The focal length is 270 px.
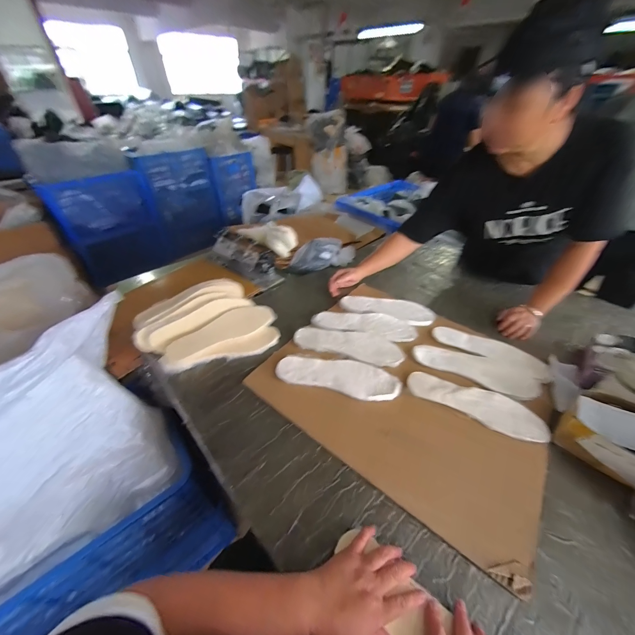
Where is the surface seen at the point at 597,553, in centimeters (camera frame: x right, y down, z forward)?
(43.8, 36.9, 42.2)

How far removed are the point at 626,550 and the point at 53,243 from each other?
2.718 metres

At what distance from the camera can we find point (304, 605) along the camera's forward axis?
33.5cm

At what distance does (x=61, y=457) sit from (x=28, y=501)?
7.5cm

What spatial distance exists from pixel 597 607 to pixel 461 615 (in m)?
0.210

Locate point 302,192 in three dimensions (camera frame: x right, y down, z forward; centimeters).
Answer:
(-8.9, -72.6, 156.9)

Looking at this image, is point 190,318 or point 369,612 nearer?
point 369,612

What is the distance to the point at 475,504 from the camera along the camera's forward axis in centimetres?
45.5

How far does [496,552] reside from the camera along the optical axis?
1.367ft

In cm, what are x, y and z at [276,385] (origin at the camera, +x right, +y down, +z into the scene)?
(-9.5, 15.9, 63.0)

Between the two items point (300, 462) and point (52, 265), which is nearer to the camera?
point (300, 462)

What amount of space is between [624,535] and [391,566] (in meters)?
0.398

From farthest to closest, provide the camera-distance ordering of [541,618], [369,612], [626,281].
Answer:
[626,281] > [541,618] > [369,612]

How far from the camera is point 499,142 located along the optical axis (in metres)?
0.624

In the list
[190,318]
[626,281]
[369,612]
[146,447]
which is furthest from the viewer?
[626,281]

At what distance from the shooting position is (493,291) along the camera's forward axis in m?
0.965

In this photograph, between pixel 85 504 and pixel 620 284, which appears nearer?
pixel 85 504

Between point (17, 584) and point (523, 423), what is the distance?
107.3 cm

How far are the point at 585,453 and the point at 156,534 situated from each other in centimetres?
99.0

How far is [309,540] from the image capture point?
1.393ft

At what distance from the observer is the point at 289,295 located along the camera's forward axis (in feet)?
2.941

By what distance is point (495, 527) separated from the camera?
0.433 m

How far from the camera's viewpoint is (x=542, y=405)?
61.0 cm
